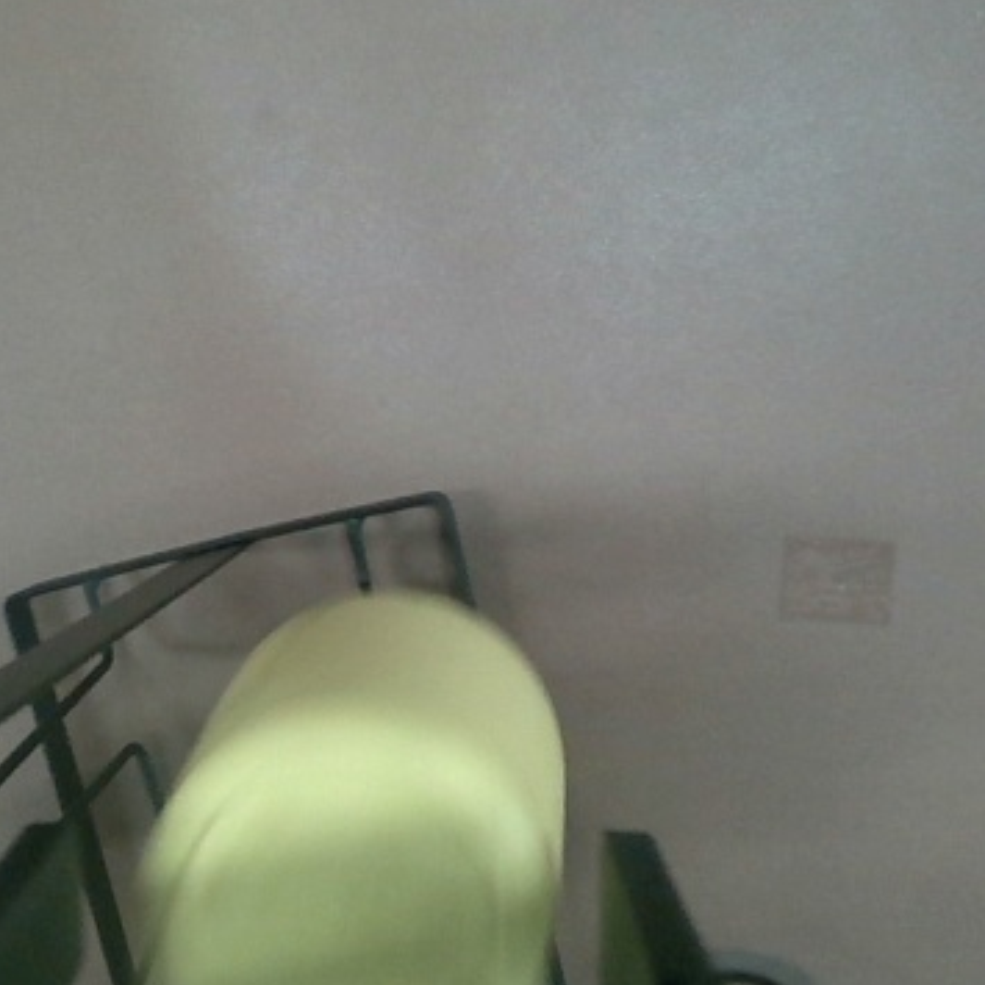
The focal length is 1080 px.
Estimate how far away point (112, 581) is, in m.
0.312
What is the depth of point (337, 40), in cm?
29.2
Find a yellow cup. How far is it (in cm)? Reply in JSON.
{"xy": [359, 842], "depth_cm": 15.2}
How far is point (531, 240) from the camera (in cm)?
29.2
